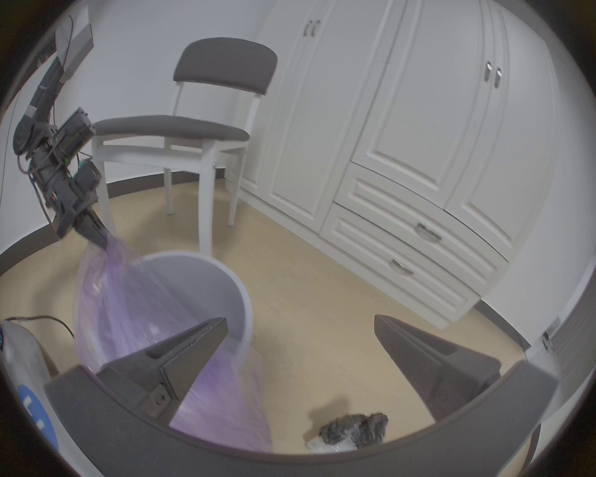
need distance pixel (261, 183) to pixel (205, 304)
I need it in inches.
30.0 inches
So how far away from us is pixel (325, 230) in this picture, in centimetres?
75.9 centimetres
